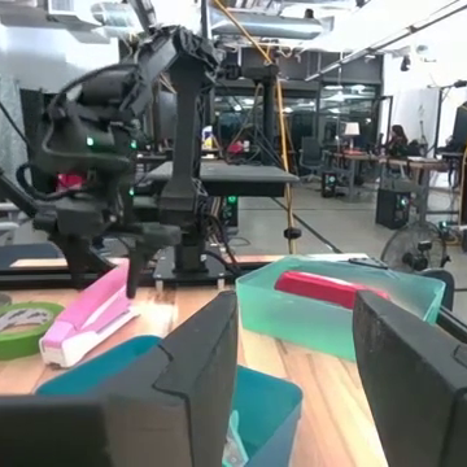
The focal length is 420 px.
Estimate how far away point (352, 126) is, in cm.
548.6
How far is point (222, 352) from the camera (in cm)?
7.7
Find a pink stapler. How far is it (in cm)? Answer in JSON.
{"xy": [100, 311], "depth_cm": 53.1}
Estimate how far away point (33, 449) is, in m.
0.035
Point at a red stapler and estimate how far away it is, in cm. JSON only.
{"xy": [334, 291], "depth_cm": 56.4}
